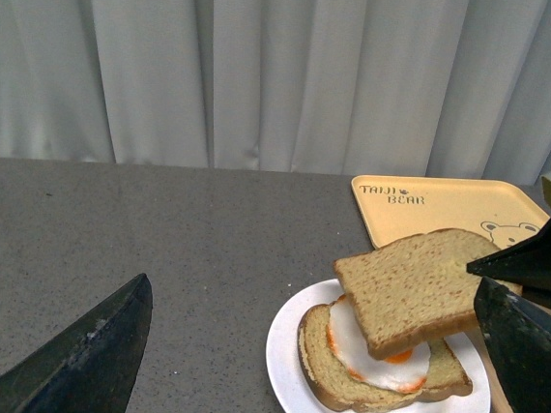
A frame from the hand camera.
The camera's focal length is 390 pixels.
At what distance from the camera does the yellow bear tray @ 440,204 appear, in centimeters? approximately 66.0 centimeters
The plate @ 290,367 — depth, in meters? approximately 0.346 meters
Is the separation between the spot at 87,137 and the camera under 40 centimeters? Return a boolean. false
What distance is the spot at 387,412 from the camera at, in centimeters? approximately 32.1 centimeters
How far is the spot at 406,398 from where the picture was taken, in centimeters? approximately 30.4 centimeters
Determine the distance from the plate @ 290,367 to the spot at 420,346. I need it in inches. approximately 4.7 inches
